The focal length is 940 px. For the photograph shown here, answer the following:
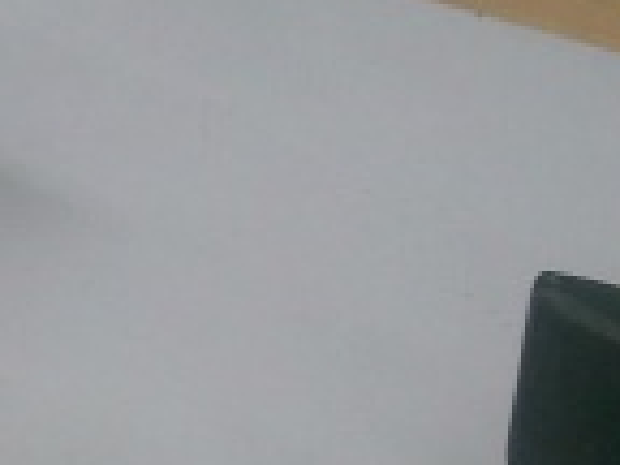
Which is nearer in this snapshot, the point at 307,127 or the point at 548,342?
the point at 548,342

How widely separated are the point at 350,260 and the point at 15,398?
108 millimetres

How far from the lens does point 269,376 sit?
249 millimetres

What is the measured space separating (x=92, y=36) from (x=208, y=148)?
101 millimetres

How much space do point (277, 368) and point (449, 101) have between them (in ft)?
0.496

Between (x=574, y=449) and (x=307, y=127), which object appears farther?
(x=307, y=127)

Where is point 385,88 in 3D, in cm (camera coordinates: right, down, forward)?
(2.6, -5.4, 36.9)

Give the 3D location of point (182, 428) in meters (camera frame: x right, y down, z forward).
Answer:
(-0.032, 0.049, 0.232)

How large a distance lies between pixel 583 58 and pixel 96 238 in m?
0.207

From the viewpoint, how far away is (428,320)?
0.271 meters

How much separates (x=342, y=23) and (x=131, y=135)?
0.389ft

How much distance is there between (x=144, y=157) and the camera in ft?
1.068

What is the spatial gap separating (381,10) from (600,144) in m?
0.118

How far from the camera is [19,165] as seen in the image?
316mm

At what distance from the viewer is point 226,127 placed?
1.126 ft

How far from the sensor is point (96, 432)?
228mm

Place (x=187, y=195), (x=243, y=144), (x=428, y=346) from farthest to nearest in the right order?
(x=243, y=144), (x=187, y=195), (x=428, y=346)

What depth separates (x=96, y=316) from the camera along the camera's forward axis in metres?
0.260

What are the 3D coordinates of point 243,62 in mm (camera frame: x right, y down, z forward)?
(-28, -68, 381)

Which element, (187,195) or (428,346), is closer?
(428,346)

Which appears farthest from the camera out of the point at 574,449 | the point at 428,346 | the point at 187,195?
the point at 187,195

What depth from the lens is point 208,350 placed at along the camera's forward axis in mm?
254

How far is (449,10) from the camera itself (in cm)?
42.2
